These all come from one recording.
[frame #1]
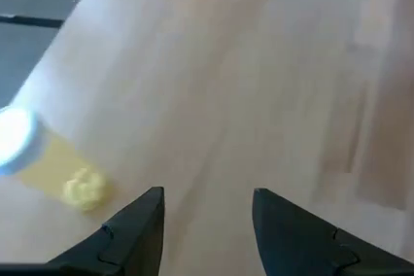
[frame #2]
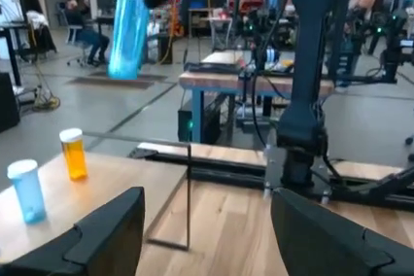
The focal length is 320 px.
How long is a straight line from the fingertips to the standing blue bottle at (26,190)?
26.1 cm
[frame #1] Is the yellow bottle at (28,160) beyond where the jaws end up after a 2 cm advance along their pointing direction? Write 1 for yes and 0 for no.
0
